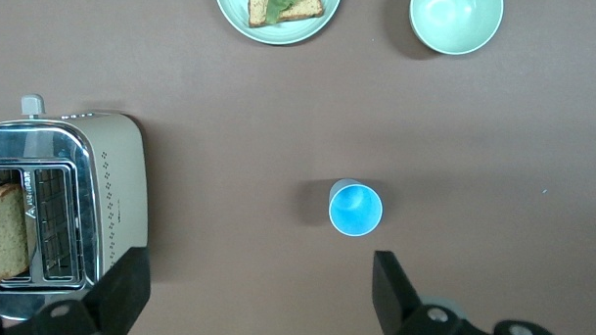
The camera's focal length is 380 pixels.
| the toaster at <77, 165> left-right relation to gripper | left |
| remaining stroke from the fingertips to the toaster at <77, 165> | 28 centimetres |
